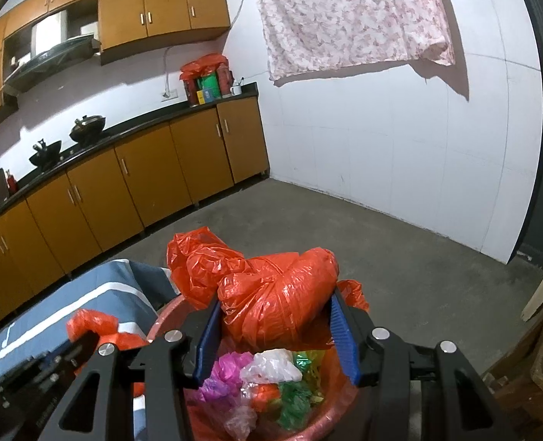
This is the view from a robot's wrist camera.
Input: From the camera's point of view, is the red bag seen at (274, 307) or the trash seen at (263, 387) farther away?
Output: The trash.
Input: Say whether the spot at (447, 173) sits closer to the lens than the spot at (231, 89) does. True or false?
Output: True.
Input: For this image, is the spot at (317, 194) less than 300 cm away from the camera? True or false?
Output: True.
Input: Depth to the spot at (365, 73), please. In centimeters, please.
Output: 97.2 cm.
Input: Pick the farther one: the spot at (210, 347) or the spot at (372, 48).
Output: The spot at (372, 48).
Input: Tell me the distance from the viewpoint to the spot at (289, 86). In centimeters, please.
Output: 143.1 cm.
